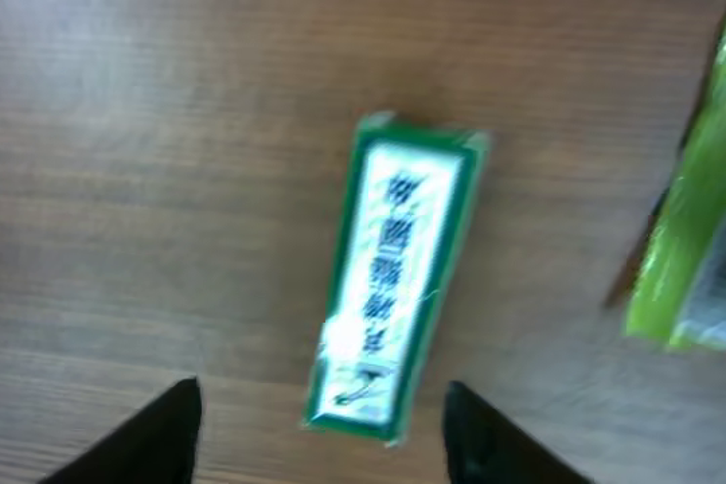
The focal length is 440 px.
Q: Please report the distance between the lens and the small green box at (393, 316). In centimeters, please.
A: Maybe 12.6 centimeters.
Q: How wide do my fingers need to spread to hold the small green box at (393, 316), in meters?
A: It's about 0.032 meters across.
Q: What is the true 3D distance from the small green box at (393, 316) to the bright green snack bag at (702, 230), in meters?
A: 0.091 meters
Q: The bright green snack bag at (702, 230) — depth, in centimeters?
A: 12.2 centimeters from the camera.
